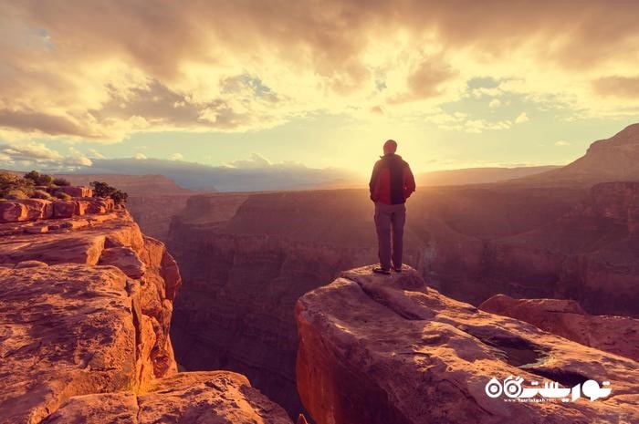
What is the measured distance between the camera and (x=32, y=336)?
13.3 feet

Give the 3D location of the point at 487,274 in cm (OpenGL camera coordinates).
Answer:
(1655, -619, -3150)

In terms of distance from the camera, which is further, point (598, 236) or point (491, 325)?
point (598, 236)

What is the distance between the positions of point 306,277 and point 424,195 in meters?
19.9

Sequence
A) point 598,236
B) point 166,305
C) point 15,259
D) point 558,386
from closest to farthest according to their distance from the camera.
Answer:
point 558,386 < point 15,259 < point 166,305 < point 598,236

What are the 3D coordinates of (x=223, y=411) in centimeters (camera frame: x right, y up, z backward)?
(-99, -206, -330)

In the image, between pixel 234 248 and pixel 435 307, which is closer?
pixel 435 307

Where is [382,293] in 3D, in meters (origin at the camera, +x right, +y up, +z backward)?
(1.20, -1.54, -6.06)

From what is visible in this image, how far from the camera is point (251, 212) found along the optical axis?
4800 cm

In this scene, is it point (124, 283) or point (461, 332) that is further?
point (124, 283)

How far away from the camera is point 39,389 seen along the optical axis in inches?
124

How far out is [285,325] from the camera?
33.8 m

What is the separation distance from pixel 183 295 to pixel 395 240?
41.8m

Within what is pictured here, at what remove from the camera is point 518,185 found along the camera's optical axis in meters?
49.2

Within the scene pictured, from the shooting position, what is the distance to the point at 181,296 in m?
42.3

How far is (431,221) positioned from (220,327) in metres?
28.2

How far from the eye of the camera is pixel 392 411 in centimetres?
390

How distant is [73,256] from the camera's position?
278 inches

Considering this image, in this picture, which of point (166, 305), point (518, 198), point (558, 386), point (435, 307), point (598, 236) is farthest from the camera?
point (518, 198)

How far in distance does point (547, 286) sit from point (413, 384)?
31028 mm

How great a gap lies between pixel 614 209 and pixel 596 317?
2463cm

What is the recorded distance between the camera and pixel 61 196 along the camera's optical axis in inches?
603

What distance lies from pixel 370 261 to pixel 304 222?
42.3 feet
